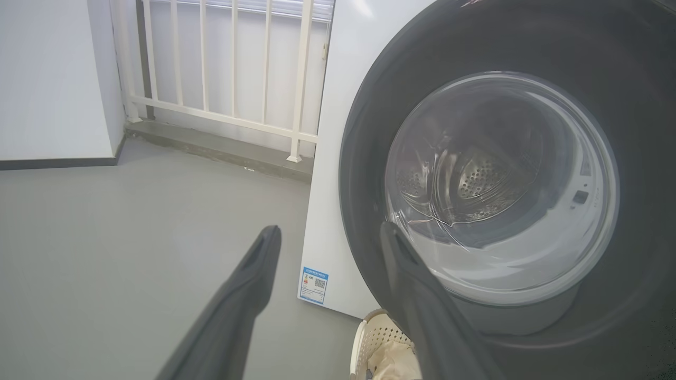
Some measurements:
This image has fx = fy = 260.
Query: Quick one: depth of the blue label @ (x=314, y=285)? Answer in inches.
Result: 25.3 in.
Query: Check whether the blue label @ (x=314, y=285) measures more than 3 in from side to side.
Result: No.
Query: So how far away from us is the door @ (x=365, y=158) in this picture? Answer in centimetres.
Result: 46.8 cm.
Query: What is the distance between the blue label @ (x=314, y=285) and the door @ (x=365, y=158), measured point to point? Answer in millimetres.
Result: 356 mm.
